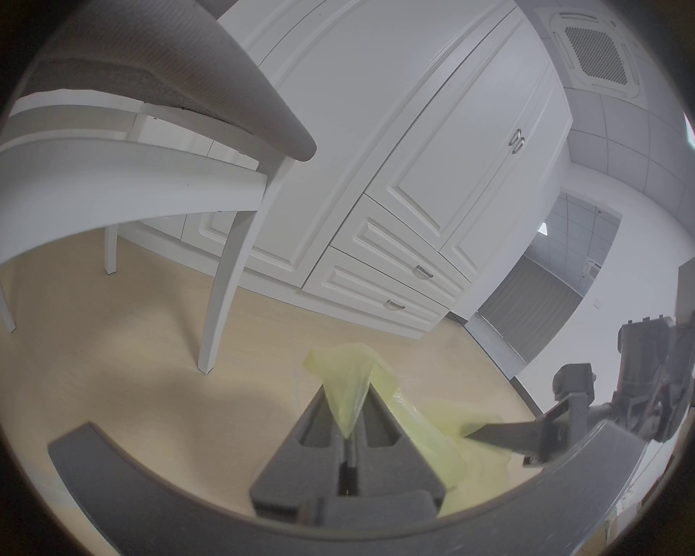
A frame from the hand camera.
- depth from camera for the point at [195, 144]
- 307 millimetres
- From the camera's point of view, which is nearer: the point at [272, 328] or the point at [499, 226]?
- the point at [272, 328]
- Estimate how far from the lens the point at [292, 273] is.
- 579 millimetres
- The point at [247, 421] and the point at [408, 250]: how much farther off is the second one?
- 371 millimetres
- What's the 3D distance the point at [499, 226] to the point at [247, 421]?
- 1132 millimetres
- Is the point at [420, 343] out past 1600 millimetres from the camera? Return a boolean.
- false
